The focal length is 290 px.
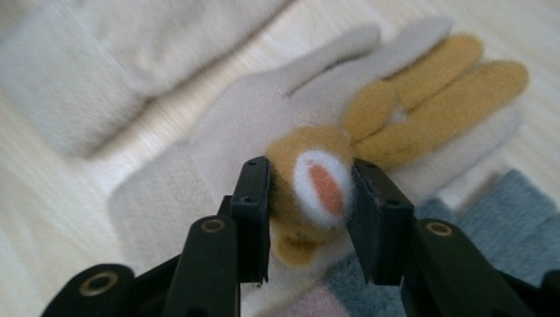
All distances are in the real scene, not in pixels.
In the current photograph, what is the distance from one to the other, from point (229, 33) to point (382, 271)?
0.142 metres

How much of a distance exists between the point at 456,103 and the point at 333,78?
0.144 feet

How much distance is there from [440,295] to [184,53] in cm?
14.9

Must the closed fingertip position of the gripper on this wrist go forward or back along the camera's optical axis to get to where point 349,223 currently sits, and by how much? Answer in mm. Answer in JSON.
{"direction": "back", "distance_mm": 25}

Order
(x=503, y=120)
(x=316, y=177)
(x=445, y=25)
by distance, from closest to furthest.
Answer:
(x=316, y=177) → (x=503, y=120) → (x=445, y=25)

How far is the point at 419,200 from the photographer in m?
0.110

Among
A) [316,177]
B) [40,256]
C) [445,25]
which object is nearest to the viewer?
[316,177]

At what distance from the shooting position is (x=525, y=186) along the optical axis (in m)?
0.131

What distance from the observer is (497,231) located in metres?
0.129

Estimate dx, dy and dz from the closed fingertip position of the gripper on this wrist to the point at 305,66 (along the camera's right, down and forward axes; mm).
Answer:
(2, -44, 5)

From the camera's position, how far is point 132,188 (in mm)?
145

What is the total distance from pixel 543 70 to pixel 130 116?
215mm

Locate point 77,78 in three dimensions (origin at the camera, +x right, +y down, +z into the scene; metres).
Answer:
(-0.102, -0.040, 0.144)

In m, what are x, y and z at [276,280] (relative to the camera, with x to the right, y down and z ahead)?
(-0.001, 0.059, 0.137)

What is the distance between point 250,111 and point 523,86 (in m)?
0.102

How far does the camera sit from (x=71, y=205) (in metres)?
0.151

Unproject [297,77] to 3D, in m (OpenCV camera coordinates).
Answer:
(0.007, -0.032, 0.115)

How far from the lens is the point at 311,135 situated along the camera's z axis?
0.290 feet

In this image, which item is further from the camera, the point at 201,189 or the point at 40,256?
the point at 40,256

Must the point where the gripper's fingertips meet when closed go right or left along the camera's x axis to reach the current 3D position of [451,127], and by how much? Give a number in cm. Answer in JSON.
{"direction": "right", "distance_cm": 5.1}

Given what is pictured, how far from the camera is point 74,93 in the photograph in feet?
0.469

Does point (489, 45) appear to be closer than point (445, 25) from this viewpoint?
No

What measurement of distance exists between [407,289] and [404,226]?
0.046 ft

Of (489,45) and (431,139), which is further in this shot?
(489,45)

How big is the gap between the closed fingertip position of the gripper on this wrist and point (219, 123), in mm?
40

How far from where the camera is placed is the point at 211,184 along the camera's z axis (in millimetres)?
109

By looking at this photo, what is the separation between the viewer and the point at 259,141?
0.345 feet
